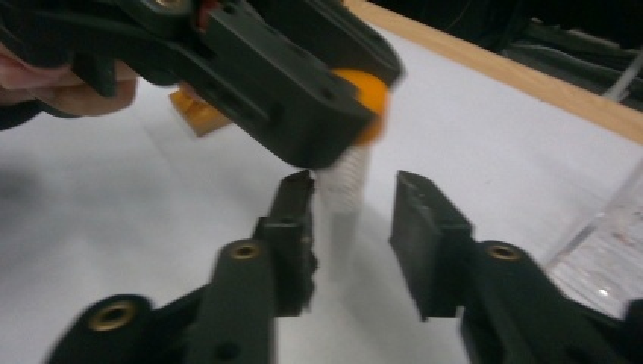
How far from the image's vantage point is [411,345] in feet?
0.652

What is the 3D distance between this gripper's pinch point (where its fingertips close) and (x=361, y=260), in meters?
0.135

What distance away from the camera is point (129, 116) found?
13.77 inches

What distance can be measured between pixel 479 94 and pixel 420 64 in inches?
3.34

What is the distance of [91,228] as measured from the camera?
255 millimetres

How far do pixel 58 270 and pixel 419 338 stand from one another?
25.0cm

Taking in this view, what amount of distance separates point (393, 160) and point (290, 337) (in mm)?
175

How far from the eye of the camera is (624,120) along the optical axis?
0.367 m

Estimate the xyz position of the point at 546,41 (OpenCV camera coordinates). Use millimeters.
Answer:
(1176, -727, 1703)

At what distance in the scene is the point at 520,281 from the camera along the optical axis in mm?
60

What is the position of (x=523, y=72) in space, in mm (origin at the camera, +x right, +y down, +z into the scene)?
(271, -146, 437)

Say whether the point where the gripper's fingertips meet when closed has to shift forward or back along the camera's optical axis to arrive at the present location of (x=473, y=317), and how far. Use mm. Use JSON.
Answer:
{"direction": "back", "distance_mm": 46}

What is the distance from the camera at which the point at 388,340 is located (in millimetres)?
201

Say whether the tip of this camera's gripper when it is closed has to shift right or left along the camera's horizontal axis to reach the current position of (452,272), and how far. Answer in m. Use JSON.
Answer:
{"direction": "right", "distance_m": 0.021}

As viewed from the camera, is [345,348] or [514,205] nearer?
[345,348]

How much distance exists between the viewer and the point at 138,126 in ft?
1.110

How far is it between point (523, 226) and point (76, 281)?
0.329 meters

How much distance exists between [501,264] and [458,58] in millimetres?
468

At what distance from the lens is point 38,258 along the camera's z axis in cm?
23.8

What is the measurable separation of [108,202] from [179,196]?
0.059 m

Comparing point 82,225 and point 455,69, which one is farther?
point 455,69

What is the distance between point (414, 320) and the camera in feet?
0.683

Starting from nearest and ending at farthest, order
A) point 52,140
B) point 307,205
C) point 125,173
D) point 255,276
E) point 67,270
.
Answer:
point 255,276 → point 307,205 → point 67,270 → point 125,173 → point 52,140

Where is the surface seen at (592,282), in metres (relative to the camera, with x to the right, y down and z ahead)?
(0.176, 0.066, 0.212)

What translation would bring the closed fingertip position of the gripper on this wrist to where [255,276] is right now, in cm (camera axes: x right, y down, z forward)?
(-2.1, 1.2, -4.9)

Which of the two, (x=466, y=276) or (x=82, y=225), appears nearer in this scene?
(x=466, y=276)

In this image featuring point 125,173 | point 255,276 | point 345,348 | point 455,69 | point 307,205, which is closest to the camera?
point 255,276
